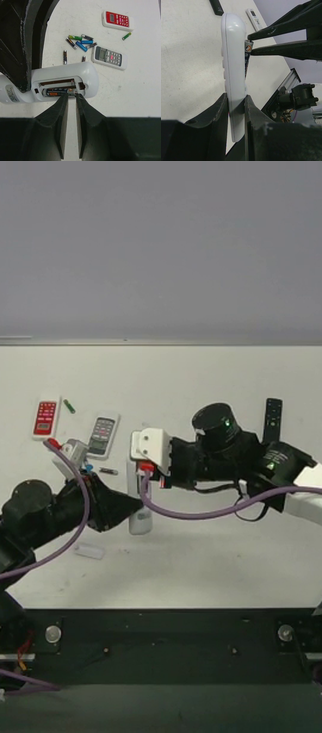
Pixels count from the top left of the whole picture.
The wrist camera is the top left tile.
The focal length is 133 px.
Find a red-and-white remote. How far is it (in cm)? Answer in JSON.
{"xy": [116, 18], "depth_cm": 46.1}
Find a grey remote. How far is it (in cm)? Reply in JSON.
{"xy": [109, 57], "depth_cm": 42.8}
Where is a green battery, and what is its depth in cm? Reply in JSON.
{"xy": [126, 35], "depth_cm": 47.9}
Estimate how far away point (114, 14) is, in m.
0.460
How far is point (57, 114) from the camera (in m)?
0.085
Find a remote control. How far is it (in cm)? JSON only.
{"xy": [90, 75], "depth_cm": 13.9}
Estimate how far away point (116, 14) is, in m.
0.465
